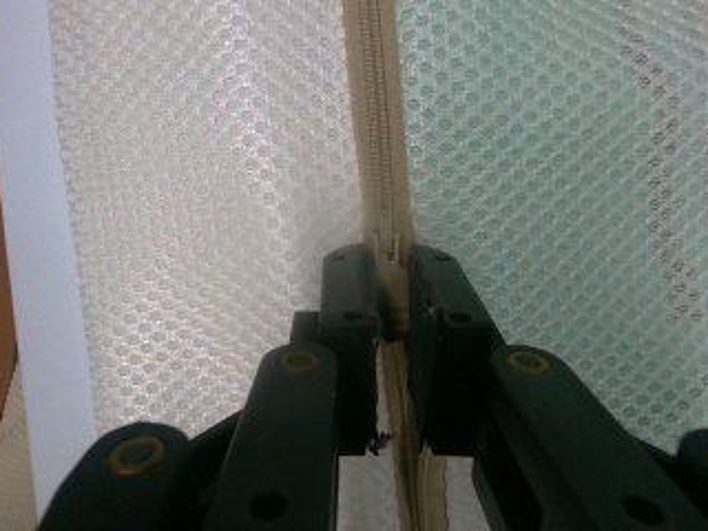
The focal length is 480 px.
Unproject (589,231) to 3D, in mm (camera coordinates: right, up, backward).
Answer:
(62, 9, -128)

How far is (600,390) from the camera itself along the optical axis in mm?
126

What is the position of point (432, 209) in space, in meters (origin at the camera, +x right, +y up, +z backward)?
(0.017, 0.012, -0.106)

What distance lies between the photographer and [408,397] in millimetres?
99

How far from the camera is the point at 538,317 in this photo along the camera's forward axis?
12.9 cm

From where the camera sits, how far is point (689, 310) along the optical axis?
129 mm

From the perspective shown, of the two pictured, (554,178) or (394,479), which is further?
(554,178)

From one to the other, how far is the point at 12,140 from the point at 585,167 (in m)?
0.152

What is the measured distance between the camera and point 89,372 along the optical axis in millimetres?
128

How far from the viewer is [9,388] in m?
0.194

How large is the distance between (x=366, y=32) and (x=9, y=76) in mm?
98

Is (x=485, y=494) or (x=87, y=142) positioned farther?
(x=87, y=142)

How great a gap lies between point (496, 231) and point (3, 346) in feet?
0.670

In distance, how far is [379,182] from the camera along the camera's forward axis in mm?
103

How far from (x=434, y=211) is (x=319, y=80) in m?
0.038

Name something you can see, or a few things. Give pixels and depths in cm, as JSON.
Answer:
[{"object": "slider", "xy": [386, 244], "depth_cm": 10.3}]

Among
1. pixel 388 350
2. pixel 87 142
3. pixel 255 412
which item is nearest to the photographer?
pixel 255 412

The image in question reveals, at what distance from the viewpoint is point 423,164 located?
0.103 metres
